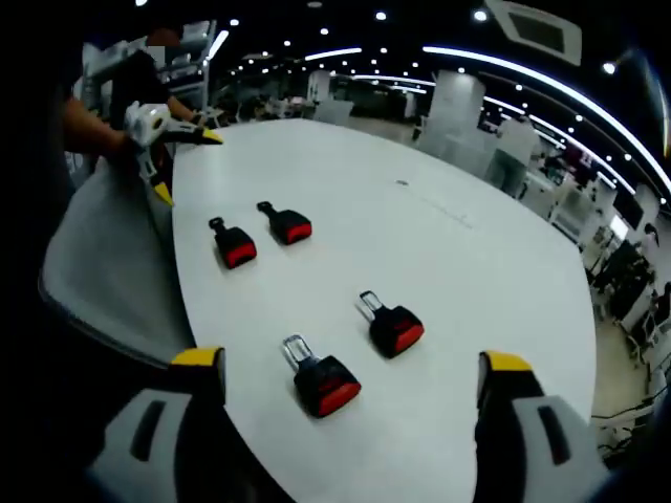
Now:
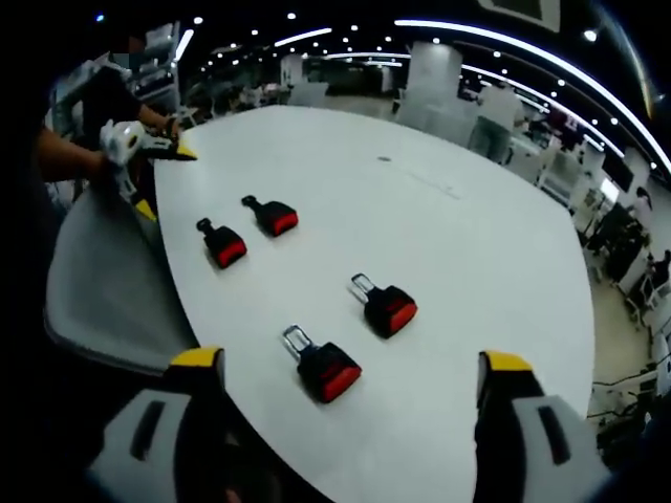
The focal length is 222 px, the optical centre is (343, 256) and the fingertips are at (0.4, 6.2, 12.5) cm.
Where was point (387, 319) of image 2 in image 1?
[393, 338]
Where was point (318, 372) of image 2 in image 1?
[316, 385]
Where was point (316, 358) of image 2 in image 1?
[315, 371]
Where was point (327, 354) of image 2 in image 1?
[327, 368]
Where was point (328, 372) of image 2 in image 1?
[326, 386]
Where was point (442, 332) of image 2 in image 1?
[447, 356]
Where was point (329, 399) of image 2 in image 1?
[324, 414]
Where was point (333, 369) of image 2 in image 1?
[332, 383]
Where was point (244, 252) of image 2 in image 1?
[254, 255]
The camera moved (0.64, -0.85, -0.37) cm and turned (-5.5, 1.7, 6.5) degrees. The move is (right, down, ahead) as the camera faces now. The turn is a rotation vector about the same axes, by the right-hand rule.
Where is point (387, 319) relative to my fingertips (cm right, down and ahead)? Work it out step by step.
Match in image 1: (393, 338)
Lens distortion: too large to triangulate
Depth by eye ≈ 22.4 cm
Right of the camera ≈ 4.6 cm
Down from the camera ≈ 6.6 cm
Offset = (right, down, depth) - fingertips = (4.6, 6.6, 22.4) - (0.4, 6.2, 12.5) = (4.2, 0.4, 9.9) cm
Between the fingers? no
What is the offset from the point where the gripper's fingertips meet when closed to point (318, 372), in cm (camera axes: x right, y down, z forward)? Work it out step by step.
Match in image 1: (316, 385)
Lens distortion: too large to triangulate
Depth by eye ≈ 18.0 cm
Right of the camera ≈ -2.2 cm
Down from the camera ≈ 10.5 cm
Offset = (right, down, depth) - fingertips = (-2.2, 10.5, 18.0) - (0.4, 6.2, 12.5) = (-2.6, 4.3, 5.5) cm
Between the fingers? no
